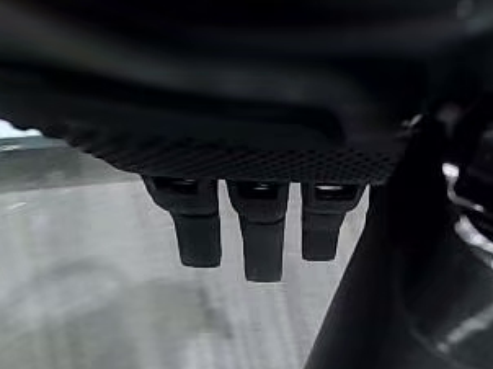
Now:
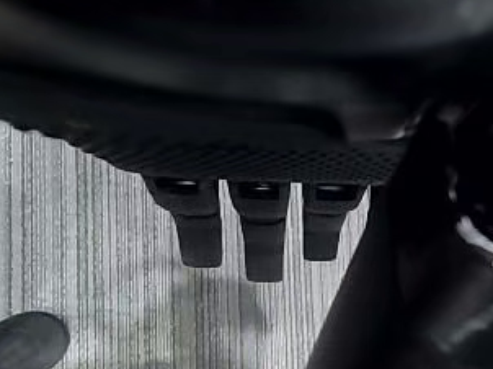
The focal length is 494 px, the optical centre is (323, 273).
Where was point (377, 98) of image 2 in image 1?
on the gripper
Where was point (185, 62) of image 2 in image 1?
on the gripper
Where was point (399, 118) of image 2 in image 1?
on the gripper
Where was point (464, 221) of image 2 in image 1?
on the gripper
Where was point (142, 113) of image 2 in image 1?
on the gripper
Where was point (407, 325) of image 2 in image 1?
on the gripper
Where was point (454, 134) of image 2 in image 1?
on the gripper
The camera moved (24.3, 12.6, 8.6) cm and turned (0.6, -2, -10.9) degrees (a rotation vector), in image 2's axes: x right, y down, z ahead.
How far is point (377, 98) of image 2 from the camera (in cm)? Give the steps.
Match in image 1: it moves with the camera, so can't triangulate
Estimated depth ~ 6.1 cm
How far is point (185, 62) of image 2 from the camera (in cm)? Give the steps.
Match in image 1: it moves with the camera, so can't triangulate
Estimated depth ~ 5.5 cm
